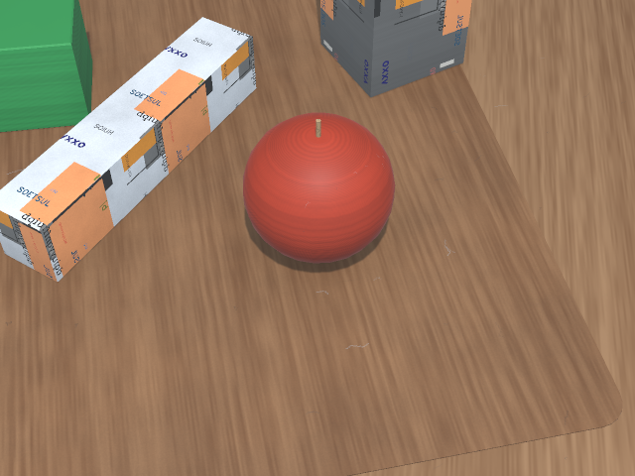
In the real scene, the surface at (340, 28) and the box @ (124, 148) are separated by 17 cm, point to point.
In the real scene, the surface at (163, 140) and the surface at (58, 302) are separated by 11 cm, point to point.
In the real scene, the surface at (255, 281) and the surface at (49, 41) are separated by 19 cm, point to point.
In the real scene, the surface at (570, 218) and the surface at (112, 210) are separated by 26 cm, point to point.
The box @ (124, 148) sits 52 cm from the camera.
The distance from the camera to the surface at (570, 218) is 54 cm.
The range from the camera to the surface at (255, 281) is 51 cm.
The surface at (112, 210) appears at a camera distance of 53 cm.
